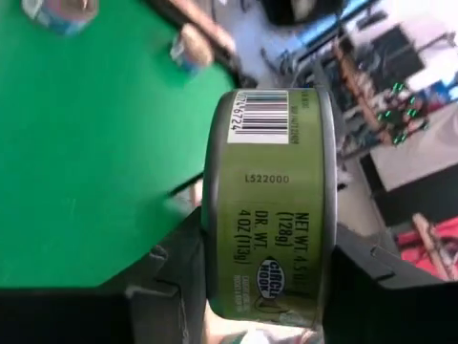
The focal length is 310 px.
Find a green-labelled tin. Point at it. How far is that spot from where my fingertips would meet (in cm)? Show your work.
Where the fingertips would meet: at (261, 223), depth: about 10.9 cm
Green-labelled tin: at (271, 204), depth: about 7.8 cm
Ahead = object depth - fingertip depth = 7.8 - 10.9 = -3.1 cm
Right of the fingertips: about 0.0 cm
Down from the fingertips: about -1.0 cm
Total distance = sqrt(ahead^2 + right^2 + down^2) = sqrt((-3.1)^2 + 0.0^2 + (-1.0)^2) = 3.3 cm
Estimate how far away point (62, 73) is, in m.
0.371
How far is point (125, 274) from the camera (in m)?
0.063
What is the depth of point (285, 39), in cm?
408.5
